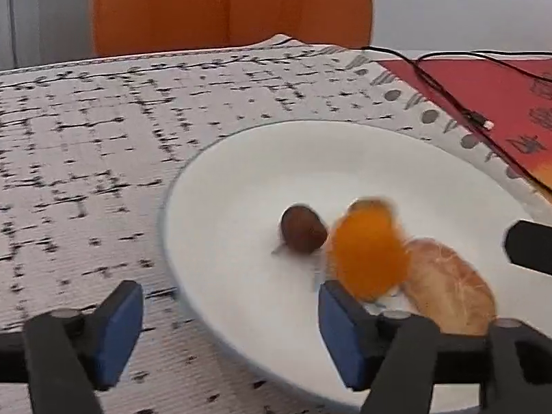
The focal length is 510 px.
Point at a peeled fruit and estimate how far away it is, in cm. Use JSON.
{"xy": [449, 285], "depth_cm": 22.9}
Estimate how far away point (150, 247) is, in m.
0.26
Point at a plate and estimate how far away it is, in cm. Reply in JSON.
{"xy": [421, 182], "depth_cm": 30.0}
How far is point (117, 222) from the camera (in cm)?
27.0
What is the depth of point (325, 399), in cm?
15.7
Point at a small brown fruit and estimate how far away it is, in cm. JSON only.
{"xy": [301, 226], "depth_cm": 25.4}
